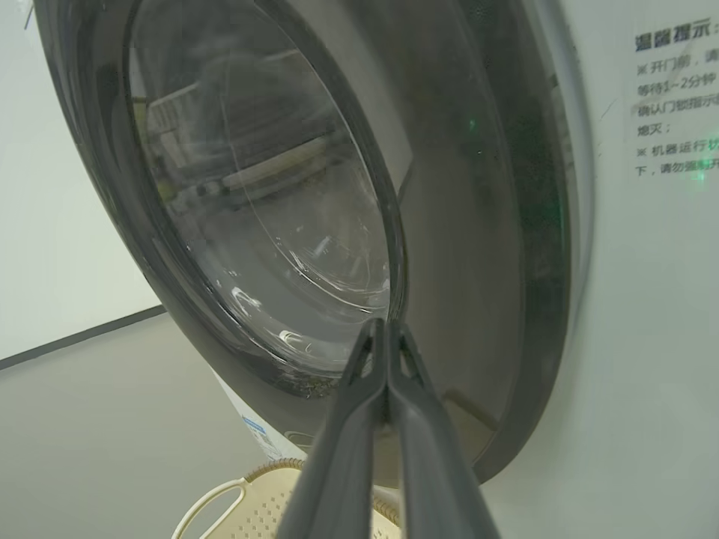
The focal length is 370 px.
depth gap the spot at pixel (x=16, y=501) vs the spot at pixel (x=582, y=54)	629 mm
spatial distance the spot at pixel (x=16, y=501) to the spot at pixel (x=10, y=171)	1028 mm
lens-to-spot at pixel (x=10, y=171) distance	1204 mm
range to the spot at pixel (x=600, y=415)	156 mm
